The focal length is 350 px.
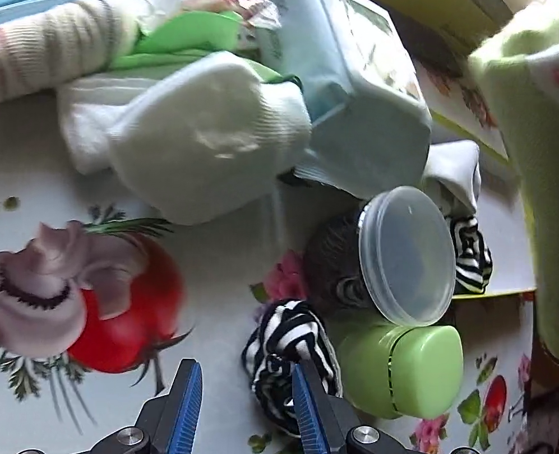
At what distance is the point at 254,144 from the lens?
144 mm

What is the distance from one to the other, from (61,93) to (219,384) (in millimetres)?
163

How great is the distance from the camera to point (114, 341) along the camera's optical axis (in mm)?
135

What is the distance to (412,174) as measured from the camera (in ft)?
0.694

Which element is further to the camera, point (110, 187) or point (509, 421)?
point (509, 421)

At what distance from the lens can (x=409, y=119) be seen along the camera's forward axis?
0.189 m

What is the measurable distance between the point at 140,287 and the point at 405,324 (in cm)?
12.6

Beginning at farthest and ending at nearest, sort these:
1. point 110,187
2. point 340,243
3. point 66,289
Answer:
point 340,243 > point 110,187 > point 66,289

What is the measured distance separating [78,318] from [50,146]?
85 millimetres

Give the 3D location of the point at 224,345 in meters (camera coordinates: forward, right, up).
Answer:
(0.161, -0.027, -0.058)

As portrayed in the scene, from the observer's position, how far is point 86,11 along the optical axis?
121mm

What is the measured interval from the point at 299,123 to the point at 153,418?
135 mm

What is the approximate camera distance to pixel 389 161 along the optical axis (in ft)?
0.662

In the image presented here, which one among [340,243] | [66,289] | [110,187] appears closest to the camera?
[66,289]

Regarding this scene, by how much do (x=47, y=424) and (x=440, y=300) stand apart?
8.05 inches

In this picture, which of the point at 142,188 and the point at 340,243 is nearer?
the point at 142,188

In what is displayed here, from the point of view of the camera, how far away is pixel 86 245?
0.455 ft

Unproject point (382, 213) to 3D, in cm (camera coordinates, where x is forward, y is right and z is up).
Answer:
(15.3, 4.7, 0.7)

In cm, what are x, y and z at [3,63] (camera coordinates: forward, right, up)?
(10.1, -11.3, 7.8)

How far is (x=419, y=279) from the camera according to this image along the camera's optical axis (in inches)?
6.37

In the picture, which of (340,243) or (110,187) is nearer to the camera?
(110,187)

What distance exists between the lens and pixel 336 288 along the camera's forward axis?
0.590 ft

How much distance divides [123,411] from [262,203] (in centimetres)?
13.0
